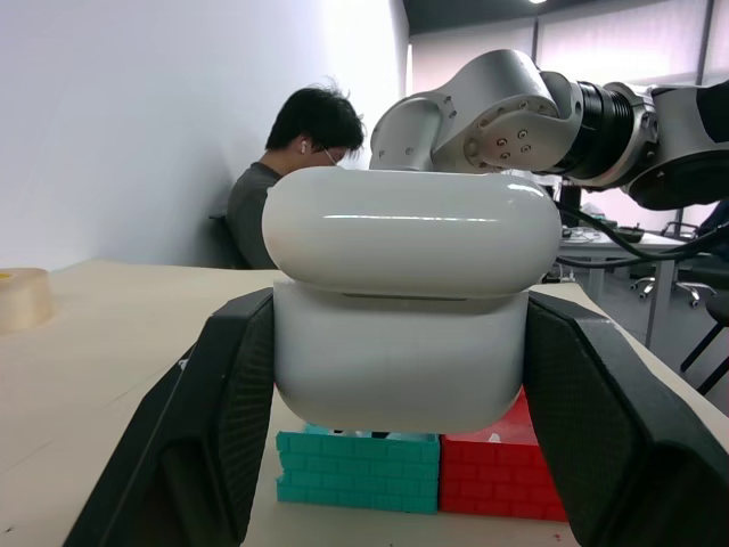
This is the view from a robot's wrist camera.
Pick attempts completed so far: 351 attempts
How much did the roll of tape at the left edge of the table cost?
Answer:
The photo can't tell me what the tape cost.
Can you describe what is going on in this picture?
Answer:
A black two-fingered gripper is holding a glossy white rounded case above a pale tabletop, with a teal box and a red box behind it. A person with dark hair sits by the wall in the background, and a jointed robot arm reaches in from the right. The room looks like an office or lab, with tables and chairs further back.
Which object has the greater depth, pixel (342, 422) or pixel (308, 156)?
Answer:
pixel (308, 156)
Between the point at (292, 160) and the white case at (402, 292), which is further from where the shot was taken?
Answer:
point at (292, 160)
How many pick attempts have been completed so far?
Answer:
351 attempts
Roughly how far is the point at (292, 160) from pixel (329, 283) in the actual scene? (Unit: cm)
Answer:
100.1
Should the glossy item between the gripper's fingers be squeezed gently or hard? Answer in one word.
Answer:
Gently
